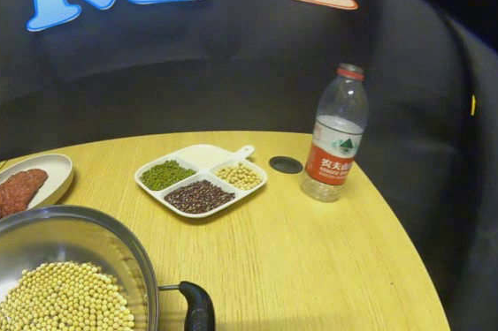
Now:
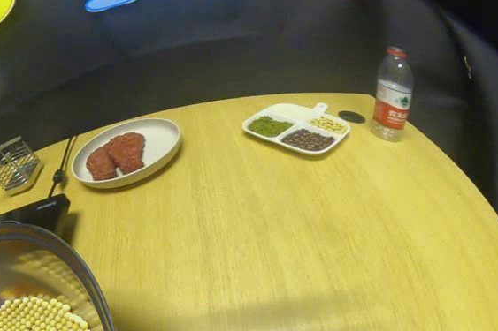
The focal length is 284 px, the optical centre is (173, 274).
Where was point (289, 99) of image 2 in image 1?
[219, 138]
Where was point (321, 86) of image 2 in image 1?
[271, 121]
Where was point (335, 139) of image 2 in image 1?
[236, 196]
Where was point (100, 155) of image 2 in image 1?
out of view
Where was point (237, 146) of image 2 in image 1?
[121, 198]
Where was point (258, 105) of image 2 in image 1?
[179, 144]
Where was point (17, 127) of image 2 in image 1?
out of view
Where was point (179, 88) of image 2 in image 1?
[105, 119]
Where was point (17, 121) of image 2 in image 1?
out of view
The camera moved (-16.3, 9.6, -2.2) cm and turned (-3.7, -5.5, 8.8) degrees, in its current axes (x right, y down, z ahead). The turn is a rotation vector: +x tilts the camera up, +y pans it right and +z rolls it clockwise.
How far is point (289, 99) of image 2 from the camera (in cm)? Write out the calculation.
Same point in image 1: (219, 138)
Lens distortion: too large to triangulate
Depth ≈ 48.1 cm
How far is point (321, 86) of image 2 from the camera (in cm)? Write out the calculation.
Same point in image 1: (271, 121)
Lens distortion: too large to triangulate
Depth ≈ 46.3 cm
